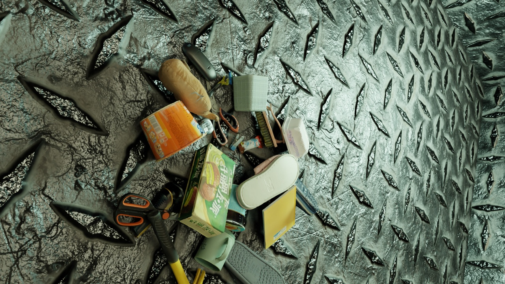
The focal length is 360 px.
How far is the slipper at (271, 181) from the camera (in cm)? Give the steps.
Edge pixels: (239, 203), (297, 159)
Real size across the line of sight ≈ 22.5 cm
Size in the image = √((297 − 239)² + (203 − 159)²) = 73 px
Depth = focal length × real size / size in the image = 360 × 22.5 / 73 = 111.0 cm
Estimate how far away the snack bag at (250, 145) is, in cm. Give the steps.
Edge pixels: (237, 147), (262, 141)
Real size across the line of sight ≈ 8.3 cm
Size in the image = √((262 − 237)² + (147 − 141)²) = 26 px
Depth = focal length × real size / size in the image = 360 × 8.3 / 26 = 114.9 cm
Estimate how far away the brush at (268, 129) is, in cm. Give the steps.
Edge pixels: (268, 103), (280, 143)
Real size across the line of sight ≈ 14.0 cm
Size in the image = √((280 − 268)² + (143 − 103)²) = 42 px
Depth = focal length × real size / size in the image = 360 × 14.0 / 42 = 120.0 cm
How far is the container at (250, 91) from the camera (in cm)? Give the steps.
Edge pixels: (249, 74), (249, 111)
Real size across the line of sight ≈ 11.8 cm
Size in the image = 111 − 74 = 37 px
Depth = focal length × real size / size in the image = 360 × 11.8 / 37 = 114.8 cm
